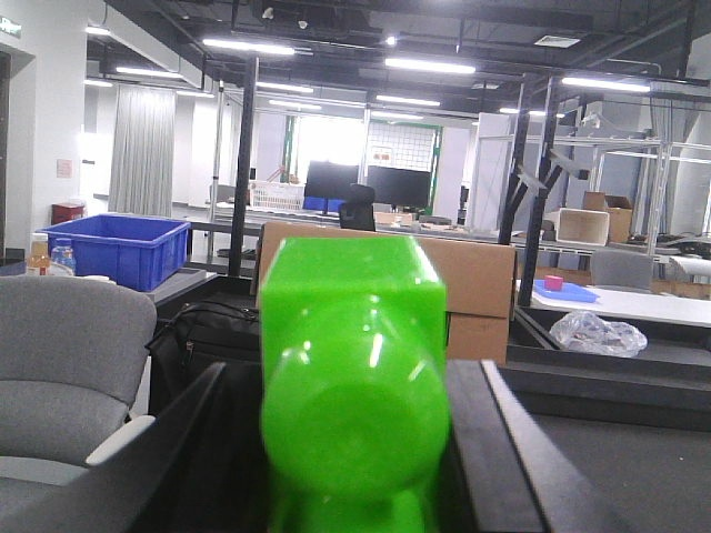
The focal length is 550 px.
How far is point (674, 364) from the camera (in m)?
1.21
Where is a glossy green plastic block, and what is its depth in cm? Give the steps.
Pixel: (357, 410)
Endpoints: (266, 387), (444, 384)
Size in the image = √((444 - 266)² + (387 - 384)²) = 178 px
Actual size ≈ 2.6 cm
Distance = focal length · actual size / size in the image = 550 · 2.6 / 178 = 8.0 cm
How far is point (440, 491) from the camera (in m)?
0.08
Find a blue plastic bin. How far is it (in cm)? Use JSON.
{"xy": [137, 250], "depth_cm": 153.0}
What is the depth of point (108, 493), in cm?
7.0
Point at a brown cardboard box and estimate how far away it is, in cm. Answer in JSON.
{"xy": [478, 338], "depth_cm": 98.4}
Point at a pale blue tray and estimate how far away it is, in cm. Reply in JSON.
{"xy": [573, 293], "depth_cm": 228.1}
